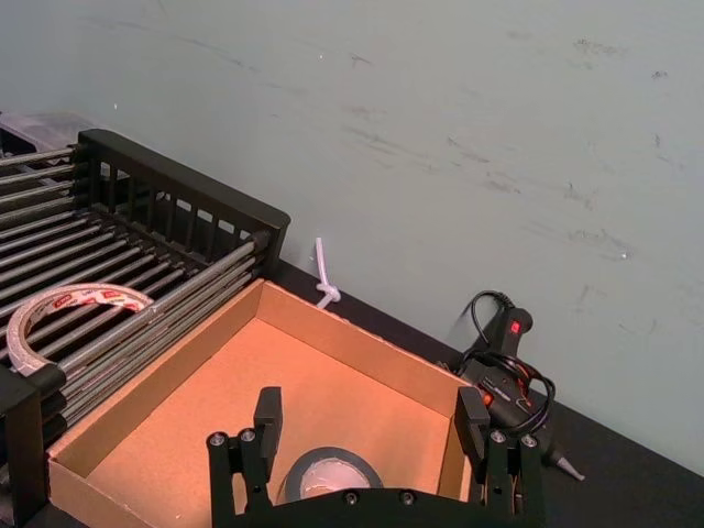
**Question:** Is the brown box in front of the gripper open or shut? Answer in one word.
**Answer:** Open

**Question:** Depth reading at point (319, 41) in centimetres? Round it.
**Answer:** about 39 centimetres

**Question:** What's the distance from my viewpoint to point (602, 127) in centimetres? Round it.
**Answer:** about 33 centimetres

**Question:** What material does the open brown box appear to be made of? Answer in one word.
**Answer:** Cardboard

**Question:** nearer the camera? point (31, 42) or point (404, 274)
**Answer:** point (404, 274)

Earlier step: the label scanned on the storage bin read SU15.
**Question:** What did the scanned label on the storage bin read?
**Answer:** The label on the storage bin read SU15.

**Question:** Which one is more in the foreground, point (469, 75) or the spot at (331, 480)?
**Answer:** the spot at (331, 480)

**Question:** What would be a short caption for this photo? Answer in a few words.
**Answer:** Robot gripper over a box beside a rack

